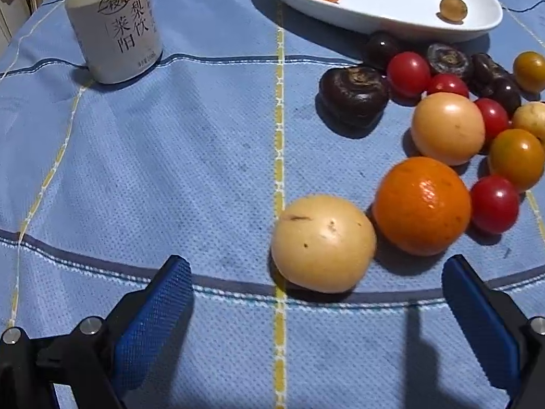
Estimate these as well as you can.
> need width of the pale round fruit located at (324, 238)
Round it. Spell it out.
Four centimetres.
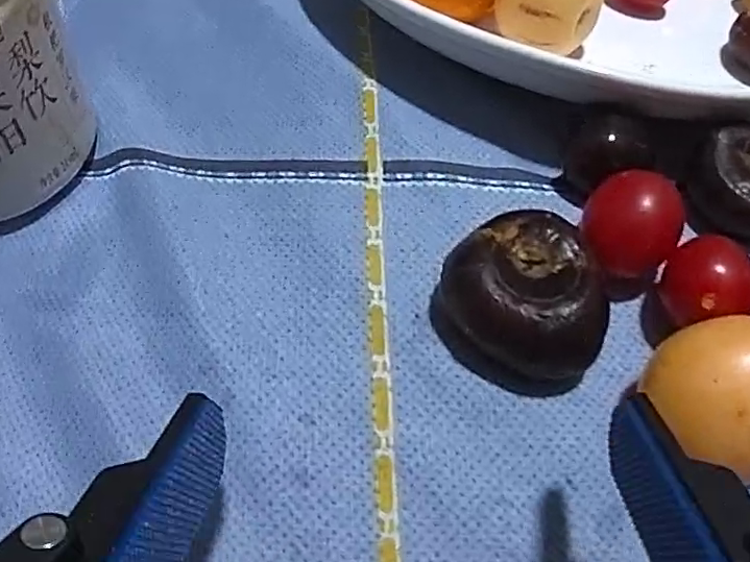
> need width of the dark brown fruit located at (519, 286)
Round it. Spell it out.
Four centimetres.
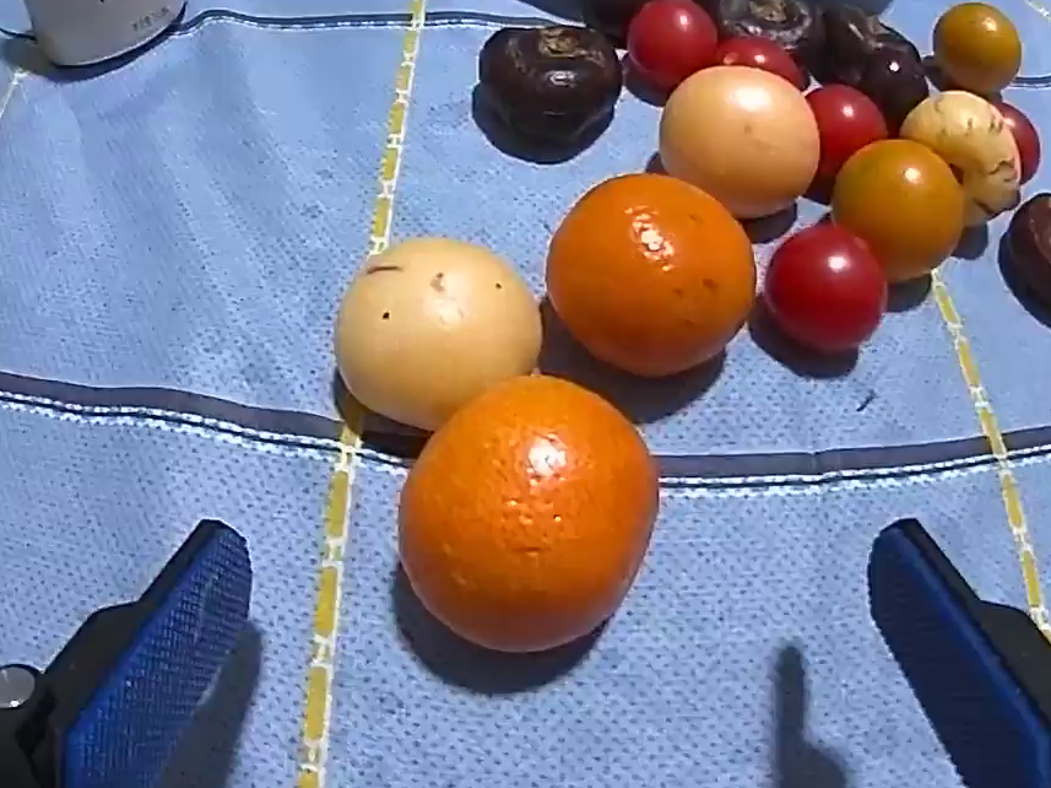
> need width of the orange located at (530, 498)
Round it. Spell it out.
Four centimetres.
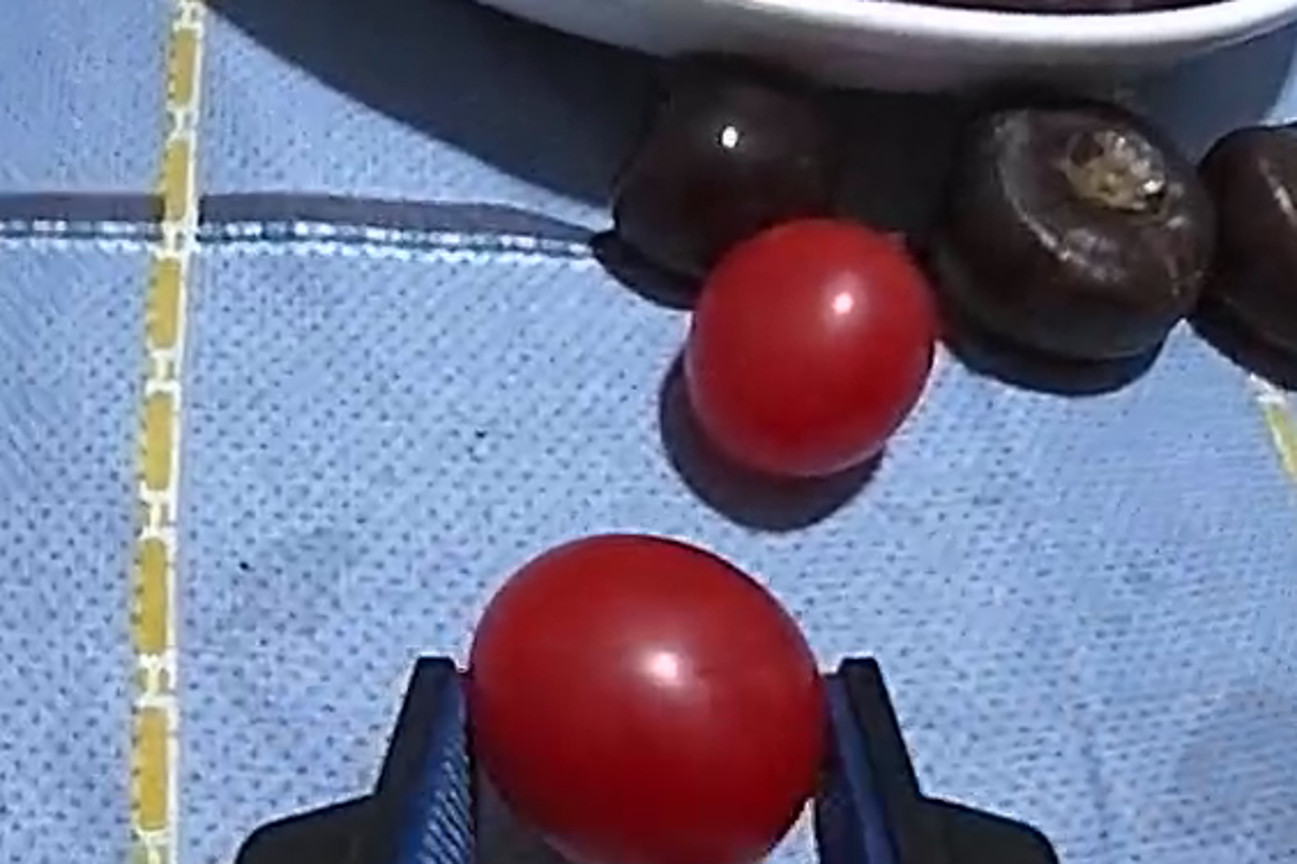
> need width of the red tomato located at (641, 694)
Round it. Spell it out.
Three centimetres.
